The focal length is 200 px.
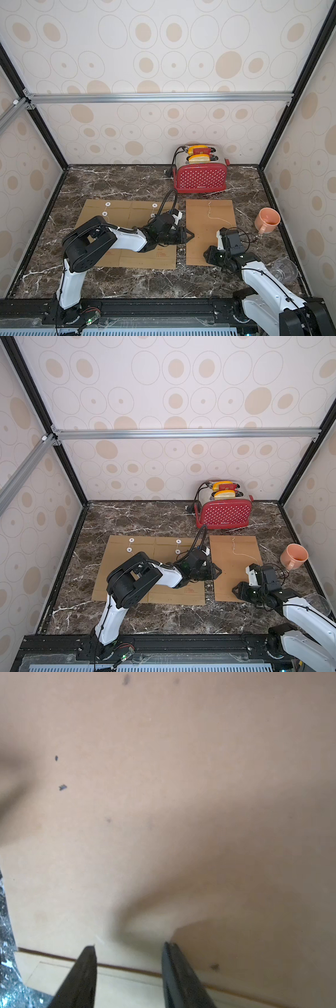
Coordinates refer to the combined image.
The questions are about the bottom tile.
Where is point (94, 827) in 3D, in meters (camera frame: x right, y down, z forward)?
(-0.039, -0.006, 0.100)

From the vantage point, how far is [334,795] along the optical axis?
78 mm

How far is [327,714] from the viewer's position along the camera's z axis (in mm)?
77

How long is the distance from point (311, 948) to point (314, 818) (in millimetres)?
43

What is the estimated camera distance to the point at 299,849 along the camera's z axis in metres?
0.081

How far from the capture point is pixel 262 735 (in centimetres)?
8.2

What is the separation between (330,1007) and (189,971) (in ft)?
0.162

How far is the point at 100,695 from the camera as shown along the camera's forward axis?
0.309ft

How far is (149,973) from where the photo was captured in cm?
9.8

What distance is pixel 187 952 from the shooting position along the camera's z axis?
0.304ft

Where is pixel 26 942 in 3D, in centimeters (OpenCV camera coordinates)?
(-9.7, 6.6, 12.0)

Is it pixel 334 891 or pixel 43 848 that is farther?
pixel 43 848

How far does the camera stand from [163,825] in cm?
9.2

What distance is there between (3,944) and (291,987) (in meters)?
0.187

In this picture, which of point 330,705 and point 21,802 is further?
point 21,802

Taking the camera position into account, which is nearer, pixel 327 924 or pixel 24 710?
pixel 327 924

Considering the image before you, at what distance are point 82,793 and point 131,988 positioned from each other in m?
0.099
